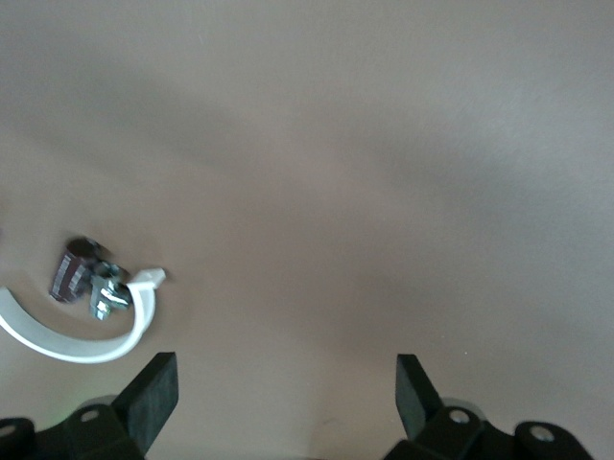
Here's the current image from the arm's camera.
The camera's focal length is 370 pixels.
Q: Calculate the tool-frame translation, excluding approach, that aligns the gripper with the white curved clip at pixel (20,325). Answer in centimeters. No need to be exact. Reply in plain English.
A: The sideways and vertical offset from the gripper's axis to the white curved clip at pixel (20,325) is 29 centimeters to the left and 5 centimeters down.
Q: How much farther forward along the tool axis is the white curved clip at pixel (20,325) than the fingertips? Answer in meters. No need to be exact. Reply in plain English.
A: Counting only the direction the gripper points, the white curved clip at pixel (20,325) is ahead of the jaw tips by 0.22 meters.
